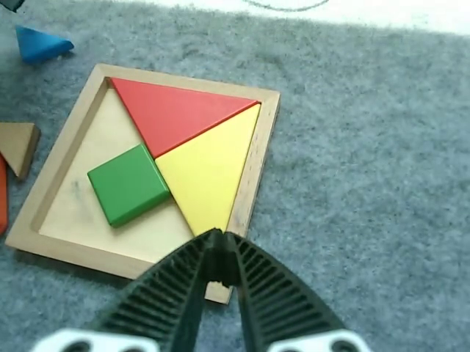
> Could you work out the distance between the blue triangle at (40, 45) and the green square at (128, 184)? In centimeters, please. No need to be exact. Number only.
13
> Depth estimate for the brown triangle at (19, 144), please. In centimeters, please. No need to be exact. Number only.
19
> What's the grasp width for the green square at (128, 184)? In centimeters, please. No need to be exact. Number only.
3
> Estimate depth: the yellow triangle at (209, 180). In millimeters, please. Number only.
174
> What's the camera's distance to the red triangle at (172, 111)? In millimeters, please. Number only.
193
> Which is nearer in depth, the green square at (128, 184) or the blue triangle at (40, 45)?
green square
